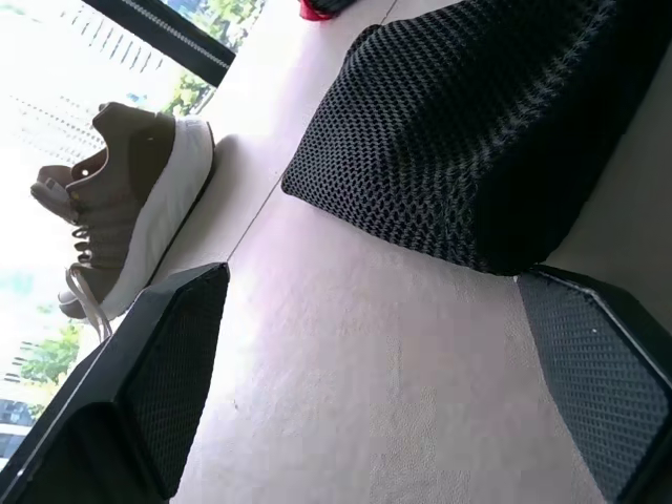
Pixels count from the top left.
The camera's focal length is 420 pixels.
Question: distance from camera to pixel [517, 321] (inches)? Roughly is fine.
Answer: 4 in.

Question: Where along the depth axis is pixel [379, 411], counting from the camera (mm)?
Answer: 115 mm.

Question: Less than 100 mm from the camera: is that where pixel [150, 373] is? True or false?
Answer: True.

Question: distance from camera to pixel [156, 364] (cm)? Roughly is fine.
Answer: 6 cm.

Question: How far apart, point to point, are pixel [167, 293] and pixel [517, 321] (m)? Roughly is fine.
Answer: 0.07 m.

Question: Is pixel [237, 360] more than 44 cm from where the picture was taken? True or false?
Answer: False.

